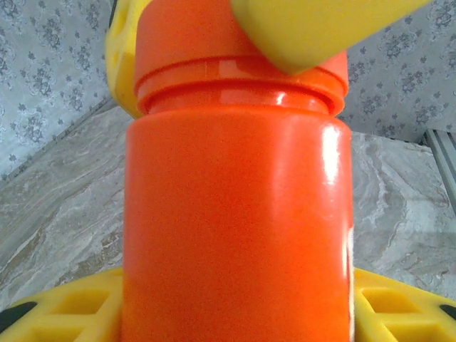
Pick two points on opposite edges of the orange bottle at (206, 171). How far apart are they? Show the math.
Physical size ≈ 4.6 cm
Opposite edges: (125, 171), (351, 171)
Apparent size = 351 - 125 = 226 px
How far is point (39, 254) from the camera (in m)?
0.362
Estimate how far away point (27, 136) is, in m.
0.488
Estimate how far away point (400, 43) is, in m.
0.543
